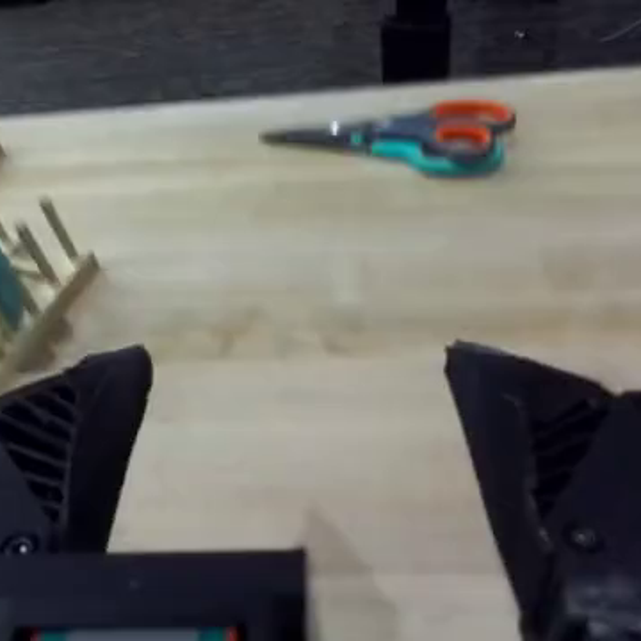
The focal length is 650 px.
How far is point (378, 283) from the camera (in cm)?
45.5
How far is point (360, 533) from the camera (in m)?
0.344
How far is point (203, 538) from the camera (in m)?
0.352
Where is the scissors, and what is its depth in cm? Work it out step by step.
Position in the image: (442, 139)
Endpoints: (262, 137), (501, 137)
Size in pixels = 501 - 262 = 239 px
True size ≈ 20.3 cm
Distance from the camera = focal length · true size / size in pixels = 650 · 20.3 / 239 = 55.2 cm
